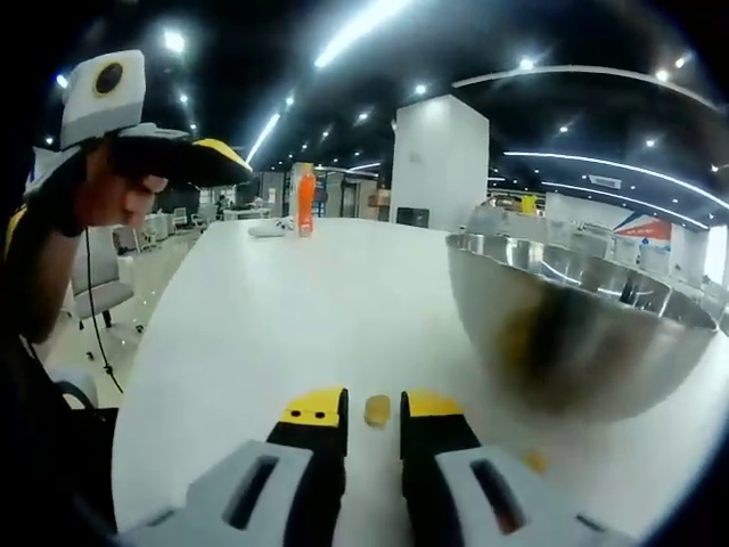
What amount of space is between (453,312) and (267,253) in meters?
0.394

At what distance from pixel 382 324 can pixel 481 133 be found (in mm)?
3852

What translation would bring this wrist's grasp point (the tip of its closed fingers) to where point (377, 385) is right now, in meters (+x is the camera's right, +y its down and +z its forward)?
(-0.011, 0.013, 0.010)

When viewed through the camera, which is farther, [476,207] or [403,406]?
[476,207]

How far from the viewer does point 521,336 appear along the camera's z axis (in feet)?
0.235

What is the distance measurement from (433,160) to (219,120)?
4148mm

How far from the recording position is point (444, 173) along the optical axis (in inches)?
107.85

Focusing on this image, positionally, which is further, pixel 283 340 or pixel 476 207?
pixel 476 207

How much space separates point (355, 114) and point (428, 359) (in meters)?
4.577

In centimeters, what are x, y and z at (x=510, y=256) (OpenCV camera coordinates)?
(10.9, -1.5, 17.4)

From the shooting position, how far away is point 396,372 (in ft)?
0.500

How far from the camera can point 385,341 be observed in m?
0.190

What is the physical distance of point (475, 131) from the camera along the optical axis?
286.3 centimetres

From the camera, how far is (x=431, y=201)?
2.955 meters

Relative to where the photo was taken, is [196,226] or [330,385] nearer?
[330,385]

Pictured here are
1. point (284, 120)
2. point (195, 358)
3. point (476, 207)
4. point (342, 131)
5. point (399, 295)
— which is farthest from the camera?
point (342, 131)

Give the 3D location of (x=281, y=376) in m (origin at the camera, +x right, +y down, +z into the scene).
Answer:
(-0.060, 0.065, 0.136)

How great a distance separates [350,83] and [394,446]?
3815mm

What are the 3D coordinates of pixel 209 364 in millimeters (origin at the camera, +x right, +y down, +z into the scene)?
(-118, 63, 130)

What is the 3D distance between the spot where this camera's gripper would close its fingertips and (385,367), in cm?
3.0

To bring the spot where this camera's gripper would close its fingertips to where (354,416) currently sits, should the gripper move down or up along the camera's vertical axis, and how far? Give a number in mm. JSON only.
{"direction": "down", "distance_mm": 20}

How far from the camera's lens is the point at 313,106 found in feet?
10.802

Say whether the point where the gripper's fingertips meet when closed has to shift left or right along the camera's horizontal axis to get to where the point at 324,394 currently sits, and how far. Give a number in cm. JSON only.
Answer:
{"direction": "left", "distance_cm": 3.4}

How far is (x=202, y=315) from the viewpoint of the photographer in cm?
19.2

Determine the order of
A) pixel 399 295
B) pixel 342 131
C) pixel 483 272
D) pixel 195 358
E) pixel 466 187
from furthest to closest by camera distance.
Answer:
pixel 342 131 → pixel 466 187 → pixel 399 295 → pixel 195 358 → pixel 483 272

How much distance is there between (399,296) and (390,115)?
437.9 cm

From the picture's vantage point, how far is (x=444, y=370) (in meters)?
0.154
